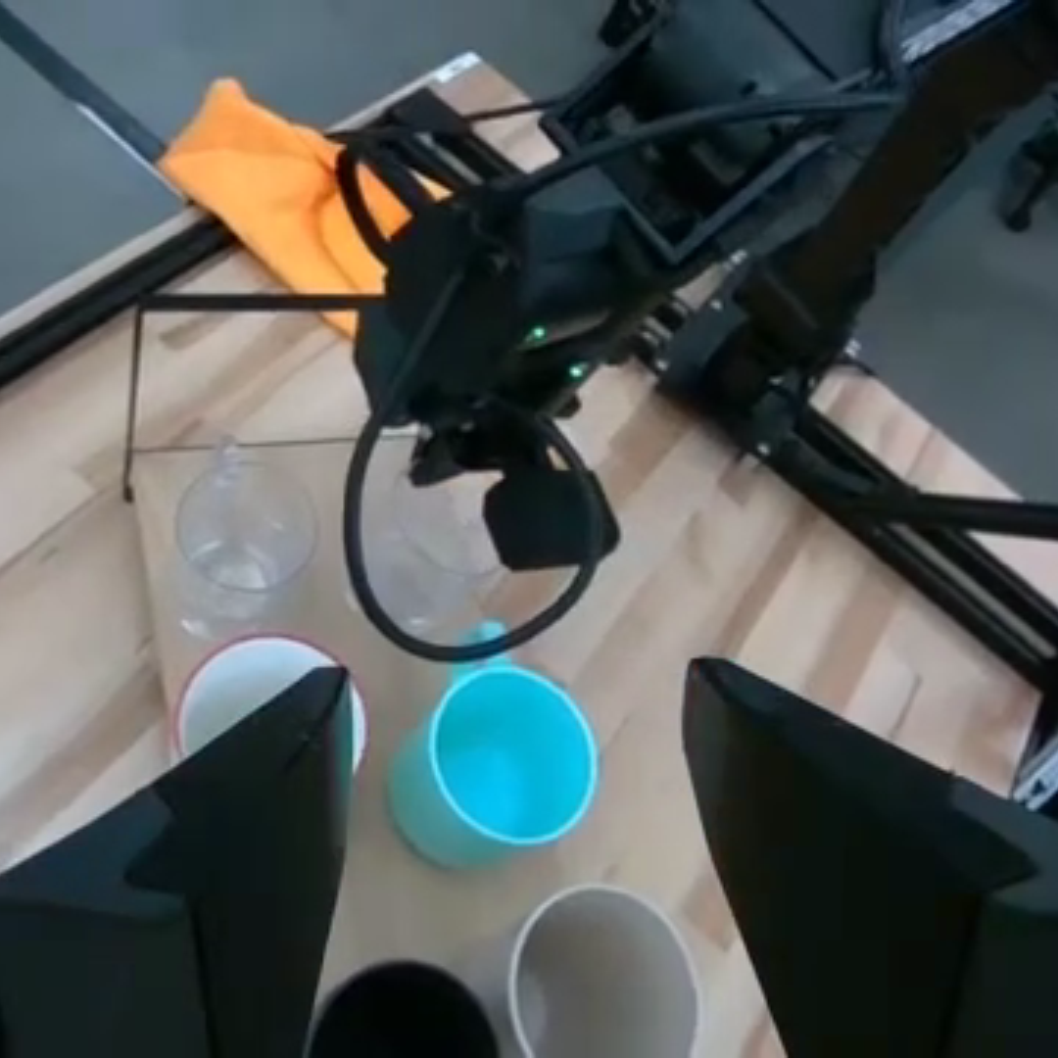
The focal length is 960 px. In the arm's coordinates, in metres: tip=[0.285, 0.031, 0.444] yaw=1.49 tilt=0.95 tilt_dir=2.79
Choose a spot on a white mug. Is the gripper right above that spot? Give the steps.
White mug: at (257, 665)
Going straight down, the gripper lands at: (130, 1023)
Error right in the image ≈ 0.019 m
Error up in the image ≈ 0.133 m
Image right, in the arm's axes = (cos(yaw), sin(yaw)) = (cos(1.49), sin(1.49)) = (0.081, 0.997)
Image up, in the arm's axes = (-sin(yaw), cos(yaw)) = (-0.997, 0.081)
Move = error right · image right + error up · image up = 0.019 · (0.081, 0.997) + 0.133 · (-0.997, 0.081) = (-0.131, 0.030) m
New position = tip + move = (0.285, 0.031) + (-0.131, 0.030) = (0.154, 0.061) m
Length of the move = √((-0.131)² + 0.030²) = 0.134 m
Lined up (within 0.02 m)? 0.134 ≥ 0.02, so no
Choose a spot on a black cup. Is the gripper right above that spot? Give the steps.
Black cup: at (401, 1012)
Going straight down, the gripper lands at: (130, 1023)
Error right in the image ≈ 0.089 m
Error up in the image ≈ -0.004 m
Image right, in the arm's axes = (cos(yaw), sin(yaw)) = (cos(1.49), sin(1.49)) = (0.081, 0.997)
Image up, in the arm's axes = (-sin(yaw), cos(yaw)) = (-0.997, 0.081)
Move = error right · image right + error up · image up = 0.089 · (0.081, 0.997) + (-0.004) · (-0.997, 0.081) = (0.011, 0.088) m
New position = tip + move = (0.285, 0.031) + (0.011, 0.088) = (0.296, 0.119) m
Length of the move = √(0.011² + 0.088²) = 0.089 m
Lined up (within 0.02 m)? 0.089 ≥ 0.02, so no
